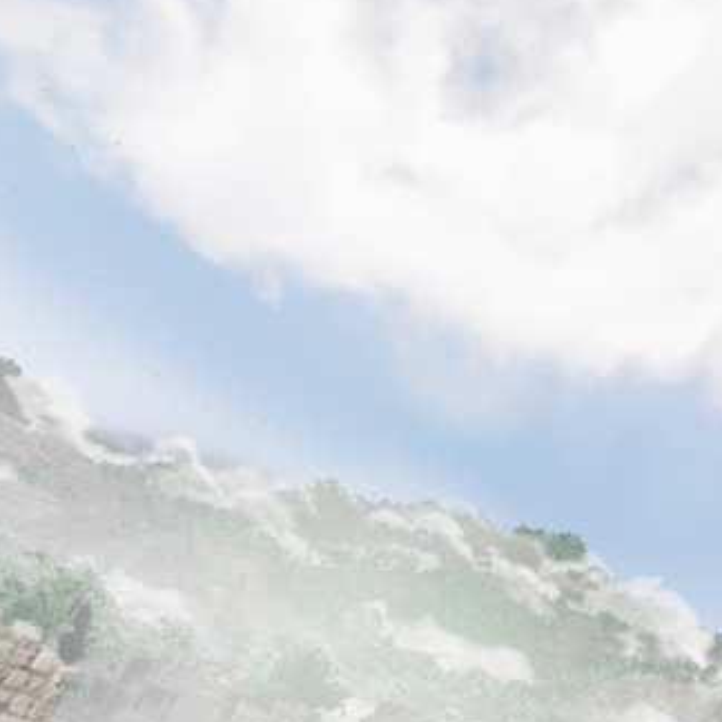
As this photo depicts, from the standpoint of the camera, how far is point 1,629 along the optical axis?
14.0 metres

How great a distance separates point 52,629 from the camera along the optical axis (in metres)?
32.1

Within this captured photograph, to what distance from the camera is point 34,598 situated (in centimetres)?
3290

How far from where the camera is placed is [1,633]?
46.0 ft

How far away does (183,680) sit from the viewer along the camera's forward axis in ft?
249

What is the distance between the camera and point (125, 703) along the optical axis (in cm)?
7470
